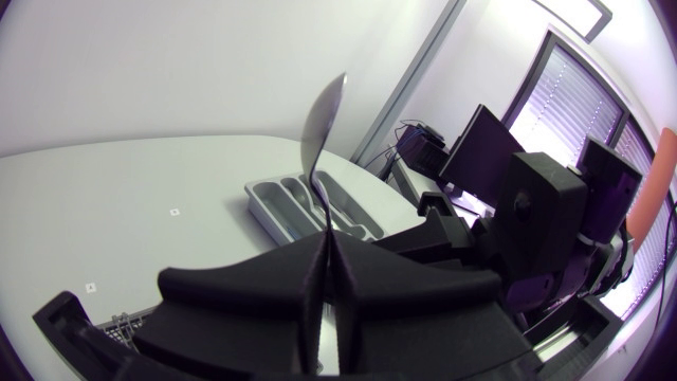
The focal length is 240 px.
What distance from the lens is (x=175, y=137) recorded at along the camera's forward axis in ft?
1.874

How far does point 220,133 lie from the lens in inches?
27.93

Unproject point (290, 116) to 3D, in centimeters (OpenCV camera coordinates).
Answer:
(-14.5, -21.1, 88.8)

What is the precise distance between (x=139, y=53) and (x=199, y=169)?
32.3 centimetres

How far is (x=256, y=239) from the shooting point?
452mm

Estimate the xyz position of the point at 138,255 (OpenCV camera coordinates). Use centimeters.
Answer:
(-31.0, 13.5, 28.1)

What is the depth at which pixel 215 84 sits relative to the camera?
1.895ft

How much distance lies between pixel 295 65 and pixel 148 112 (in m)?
0.480

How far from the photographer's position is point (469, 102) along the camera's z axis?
1.698 metres

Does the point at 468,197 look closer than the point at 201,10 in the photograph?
No

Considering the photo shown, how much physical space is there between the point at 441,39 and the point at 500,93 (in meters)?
1.407

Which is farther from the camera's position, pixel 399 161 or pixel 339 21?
pixel 399 161

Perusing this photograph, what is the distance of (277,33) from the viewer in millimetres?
596

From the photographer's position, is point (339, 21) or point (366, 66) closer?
point (339, 21)

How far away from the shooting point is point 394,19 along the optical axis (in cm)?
86.9

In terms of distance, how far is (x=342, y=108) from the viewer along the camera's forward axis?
108.2 centimetres

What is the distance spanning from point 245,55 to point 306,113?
1.293ft
